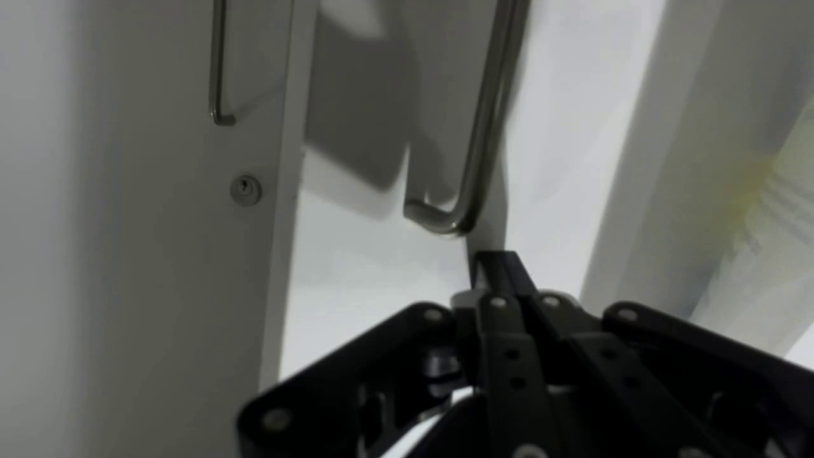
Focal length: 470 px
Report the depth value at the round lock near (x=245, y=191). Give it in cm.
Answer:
I'd say 36.5 cm.
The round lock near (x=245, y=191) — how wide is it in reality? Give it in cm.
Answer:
2.5 cm wide.
